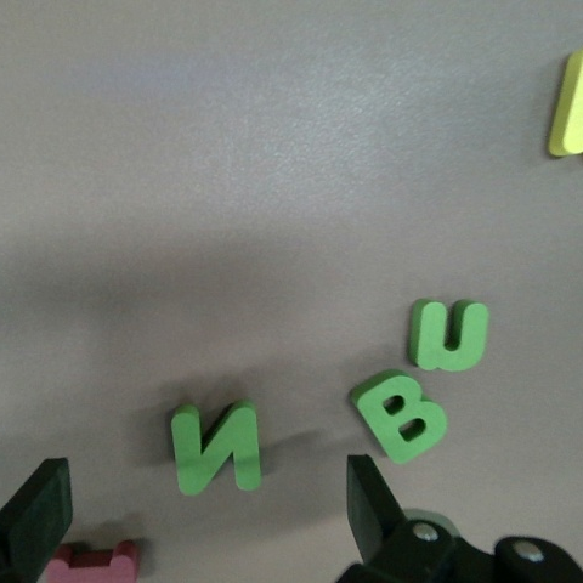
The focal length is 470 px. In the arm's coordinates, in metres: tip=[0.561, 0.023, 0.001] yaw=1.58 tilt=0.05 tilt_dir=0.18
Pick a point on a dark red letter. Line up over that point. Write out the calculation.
Dark red letter: at (92, 561)
Where the gripper would land: (209, 464)
Offset right in the picture ≈ -0.044 m
Offset up in the picture ≈ -0.040 m
Picture right, in the arm's axes = (cos(yaw), sin(yaw)) = (cos(1.58), sin(1.58)) = (-0.009, 1.000)
Picture up, in the arm's axes = (-sin(yaw), cos(yaw)) = (-1.000, -0.009)
Move = offset right × picture right + offset up × picture up = -0.044 × (-0.009, 1.000) + (-0.040) × (-1.000, -0.009) = (0.040, -0.044) m
Target = tip + move = (0.561, 0.023) + (0.040, -0.044) = (0.601, -0.021) m
Distance to move = √(0.040² + (-0.044)²) = 0.059 m
Lined up before moving (within 0.02 m)? 0.059 ≥ 0.02, so no
